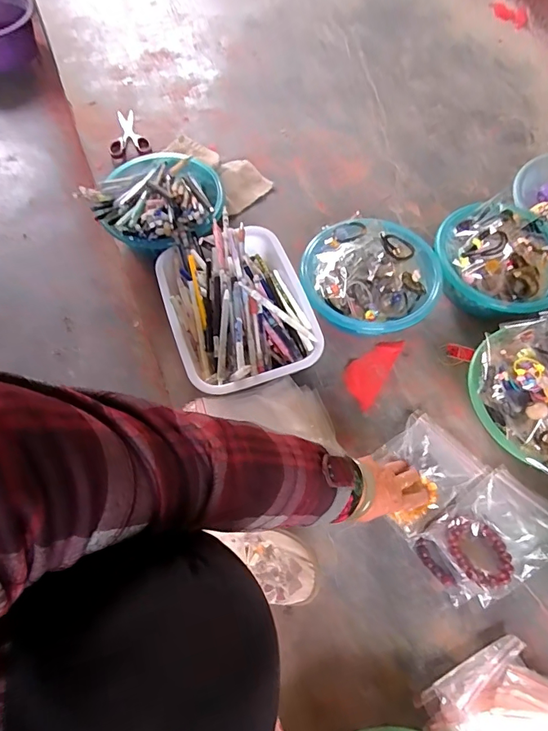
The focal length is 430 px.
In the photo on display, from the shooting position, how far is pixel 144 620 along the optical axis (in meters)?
0.204

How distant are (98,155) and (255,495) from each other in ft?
3.109

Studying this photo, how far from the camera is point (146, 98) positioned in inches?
42.77

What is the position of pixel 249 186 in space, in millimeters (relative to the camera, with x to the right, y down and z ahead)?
(-51, -357, 927)

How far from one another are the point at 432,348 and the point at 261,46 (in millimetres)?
873

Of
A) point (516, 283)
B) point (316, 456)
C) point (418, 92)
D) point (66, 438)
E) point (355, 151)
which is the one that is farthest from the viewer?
point (418, 92)

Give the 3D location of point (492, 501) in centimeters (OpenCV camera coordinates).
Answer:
(31.2, 19.7, 60.4)

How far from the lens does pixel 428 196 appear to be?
921 millimetres

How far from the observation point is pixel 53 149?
131.0 cm

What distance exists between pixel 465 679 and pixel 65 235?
4.088ft

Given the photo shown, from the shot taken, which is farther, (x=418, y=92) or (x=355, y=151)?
(x=418, y=92)

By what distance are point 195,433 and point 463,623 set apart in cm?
50.1

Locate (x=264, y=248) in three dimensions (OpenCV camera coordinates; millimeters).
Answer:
(-16, -202, 796)

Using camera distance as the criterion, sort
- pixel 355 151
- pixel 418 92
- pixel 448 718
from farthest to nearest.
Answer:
pixel 418 92, pixel 355 151, pixel 448 718

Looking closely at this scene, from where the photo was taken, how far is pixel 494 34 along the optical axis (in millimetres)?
1267

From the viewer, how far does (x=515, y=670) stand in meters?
0.499

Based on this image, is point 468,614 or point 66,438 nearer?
point 66,438

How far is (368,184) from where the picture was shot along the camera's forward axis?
36.68 inches

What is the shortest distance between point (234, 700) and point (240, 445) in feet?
0.547

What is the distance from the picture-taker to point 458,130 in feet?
3.333

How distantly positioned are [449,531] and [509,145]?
0.867 metres

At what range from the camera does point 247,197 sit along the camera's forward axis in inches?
36.29

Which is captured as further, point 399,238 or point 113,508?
point 399,238
